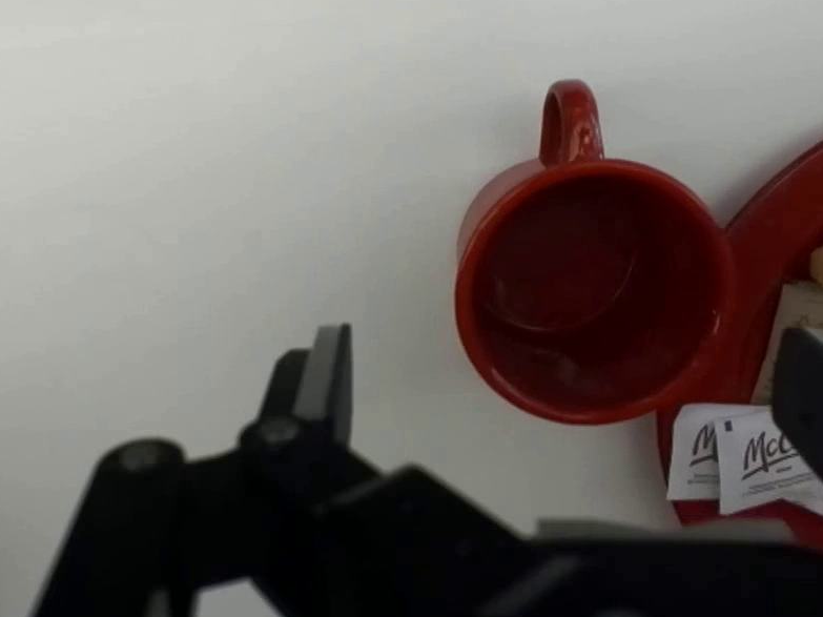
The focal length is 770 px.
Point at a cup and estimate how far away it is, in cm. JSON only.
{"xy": [593, 276], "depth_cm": 32.4}
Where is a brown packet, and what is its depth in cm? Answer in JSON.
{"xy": [813, 308], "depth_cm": 33.1}
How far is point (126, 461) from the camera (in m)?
0.11
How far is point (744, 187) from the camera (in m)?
0.33
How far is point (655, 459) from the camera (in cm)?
35.6
